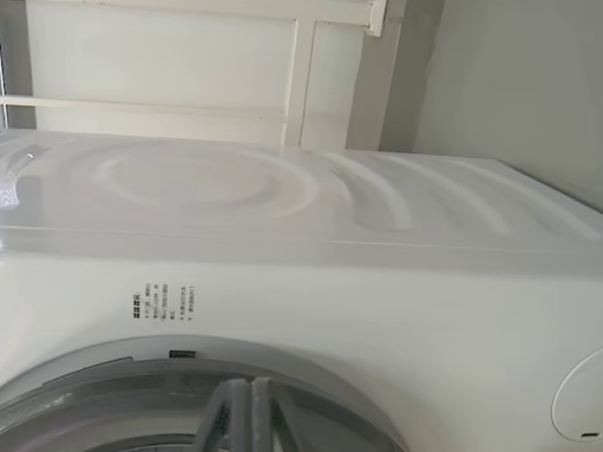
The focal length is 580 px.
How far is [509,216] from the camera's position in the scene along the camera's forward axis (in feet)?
1.81

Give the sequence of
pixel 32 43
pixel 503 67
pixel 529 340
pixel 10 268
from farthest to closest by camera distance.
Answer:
pixel 32 43, pixel 503 67, pixel 529 340, pixel 10 268

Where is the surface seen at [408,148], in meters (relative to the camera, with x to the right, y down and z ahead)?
(0.190, -0.133, 1.072)

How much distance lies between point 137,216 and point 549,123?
1.667 ft

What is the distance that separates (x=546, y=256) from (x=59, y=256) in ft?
1.20

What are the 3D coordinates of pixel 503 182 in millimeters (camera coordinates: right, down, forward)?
(222, -45, 672)

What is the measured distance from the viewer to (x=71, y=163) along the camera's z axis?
22.85 inches

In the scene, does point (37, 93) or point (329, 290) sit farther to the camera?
point (37, 93)

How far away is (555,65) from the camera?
72.7 centimetres

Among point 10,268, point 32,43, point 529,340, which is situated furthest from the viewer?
point 32,43

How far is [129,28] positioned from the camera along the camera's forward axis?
1083 millimetres

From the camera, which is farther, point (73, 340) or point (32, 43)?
point (32, 43)

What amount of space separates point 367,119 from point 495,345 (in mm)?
712

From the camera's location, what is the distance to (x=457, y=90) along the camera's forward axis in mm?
955

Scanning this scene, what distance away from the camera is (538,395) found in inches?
18.51

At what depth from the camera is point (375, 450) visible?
407 millimetres

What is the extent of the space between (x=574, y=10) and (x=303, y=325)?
517 millimetres

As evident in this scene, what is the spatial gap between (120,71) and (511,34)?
26.60 inches

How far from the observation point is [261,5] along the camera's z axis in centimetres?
105.8

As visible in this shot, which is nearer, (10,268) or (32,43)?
(10,268)

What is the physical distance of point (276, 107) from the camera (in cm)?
116.0

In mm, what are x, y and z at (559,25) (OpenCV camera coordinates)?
(297, -228, 730)

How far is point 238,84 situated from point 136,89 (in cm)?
19.7
